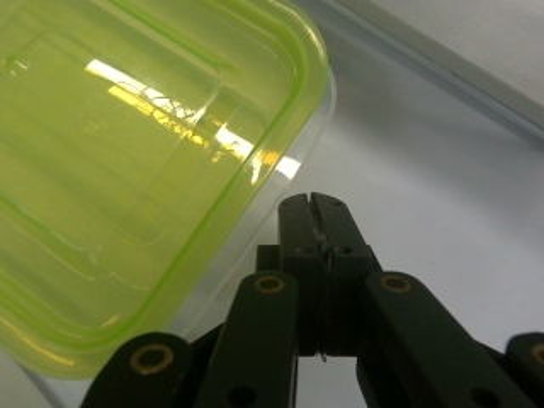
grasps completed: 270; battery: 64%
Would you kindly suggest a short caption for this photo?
Robot gripper beside a translucent lidded container
How far from the camera would you say the green box at <89, 170> is?
~13.8cm.
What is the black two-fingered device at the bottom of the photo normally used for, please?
Gripping and picking up objects
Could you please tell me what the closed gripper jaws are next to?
The jaws are next to a yellow-green plastic container.
Is the surface at <369, 320> farther from the camera than the surface at <21, 242>, or is it the other way around?
The surface at <21, 242>.
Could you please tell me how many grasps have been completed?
270 grasps
